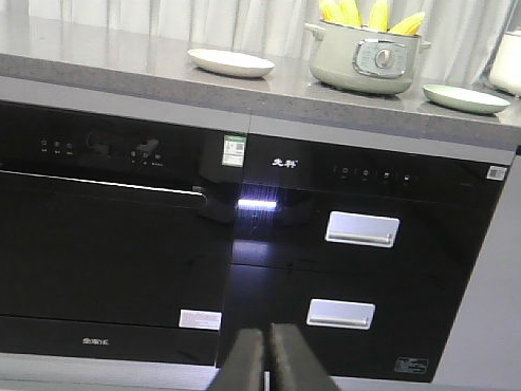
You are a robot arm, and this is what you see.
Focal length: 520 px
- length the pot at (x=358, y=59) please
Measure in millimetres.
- about 229 mm
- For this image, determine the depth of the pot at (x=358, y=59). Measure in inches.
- about 43.9 in
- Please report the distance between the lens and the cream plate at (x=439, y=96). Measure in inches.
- about 46.1 in
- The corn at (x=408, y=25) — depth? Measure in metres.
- about 1.207 m
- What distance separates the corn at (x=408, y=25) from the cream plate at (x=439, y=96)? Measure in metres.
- about 0.184 m
